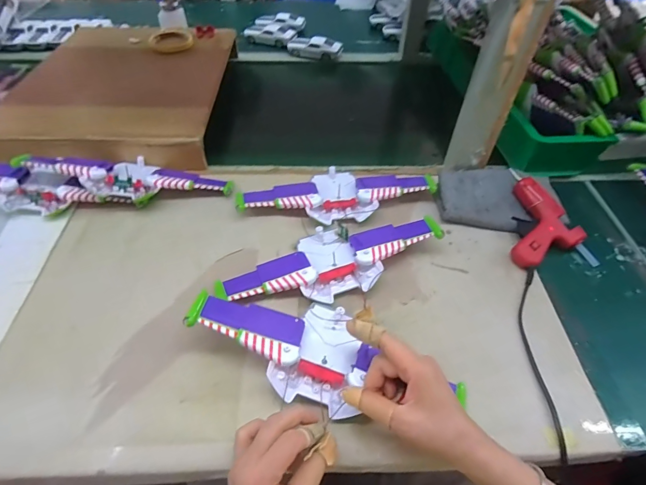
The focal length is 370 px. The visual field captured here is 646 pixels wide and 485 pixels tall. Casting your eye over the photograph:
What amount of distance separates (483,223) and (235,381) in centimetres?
39.3

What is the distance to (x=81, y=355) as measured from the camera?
0.402m

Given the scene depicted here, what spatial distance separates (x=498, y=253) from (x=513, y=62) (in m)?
0.247

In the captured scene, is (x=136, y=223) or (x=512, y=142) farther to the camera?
(x=512, y=142)

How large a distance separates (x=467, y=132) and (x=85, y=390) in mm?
592

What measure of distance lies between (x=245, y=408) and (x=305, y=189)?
30.5 centimetres

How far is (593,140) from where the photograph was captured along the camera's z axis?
0.564 metres

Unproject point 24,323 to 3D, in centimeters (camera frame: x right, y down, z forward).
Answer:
(-34.5, 9.4, 42.6)

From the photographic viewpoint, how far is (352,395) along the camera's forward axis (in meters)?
0.341

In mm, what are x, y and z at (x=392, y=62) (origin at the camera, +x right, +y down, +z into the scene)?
(171, -442, 904)

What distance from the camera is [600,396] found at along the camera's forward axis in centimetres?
39.2

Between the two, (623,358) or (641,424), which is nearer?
(641,424)

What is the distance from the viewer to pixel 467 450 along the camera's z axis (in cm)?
30.2

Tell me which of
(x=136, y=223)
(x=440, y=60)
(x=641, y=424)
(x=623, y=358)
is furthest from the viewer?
(x=440, y=60)

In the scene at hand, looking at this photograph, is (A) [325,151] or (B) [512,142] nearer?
(B) [512,142]

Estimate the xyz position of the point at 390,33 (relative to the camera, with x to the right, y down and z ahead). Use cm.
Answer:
(17.8, -54.8, 96.6)

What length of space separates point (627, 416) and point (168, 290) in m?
0.523

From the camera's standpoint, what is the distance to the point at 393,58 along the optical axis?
0.902 m

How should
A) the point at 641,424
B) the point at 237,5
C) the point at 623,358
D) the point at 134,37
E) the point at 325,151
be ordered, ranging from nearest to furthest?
the point at 641,424, the point at 623,358, the point at 134,37, the point at 325,151, the point at 237,5

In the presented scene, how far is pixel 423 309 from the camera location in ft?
1.484

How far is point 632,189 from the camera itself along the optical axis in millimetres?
567

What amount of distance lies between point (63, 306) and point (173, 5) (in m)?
0.766

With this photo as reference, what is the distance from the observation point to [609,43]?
617 millimetres
